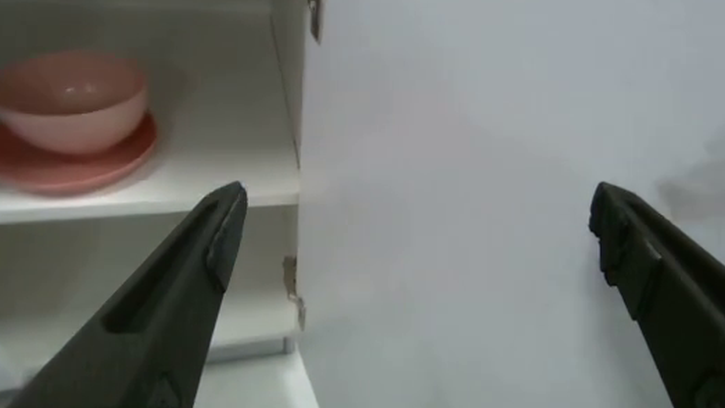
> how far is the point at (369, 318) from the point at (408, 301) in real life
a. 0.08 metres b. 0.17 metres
a
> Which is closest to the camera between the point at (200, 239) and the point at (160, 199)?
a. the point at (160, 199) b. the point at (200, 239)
b
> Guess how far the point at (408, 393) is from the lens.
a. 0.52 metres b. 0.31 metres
b
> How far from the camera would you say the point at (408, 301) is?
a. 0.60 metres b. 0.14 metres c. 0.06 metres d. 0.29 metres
d
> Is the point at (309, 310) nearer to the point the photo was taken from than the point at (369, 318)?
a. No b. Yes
a
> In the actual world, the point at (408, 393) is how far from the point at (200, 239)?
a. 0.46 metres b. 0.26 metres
b
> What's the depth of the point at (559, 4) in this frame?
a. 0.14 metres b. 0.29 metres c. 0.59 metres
a
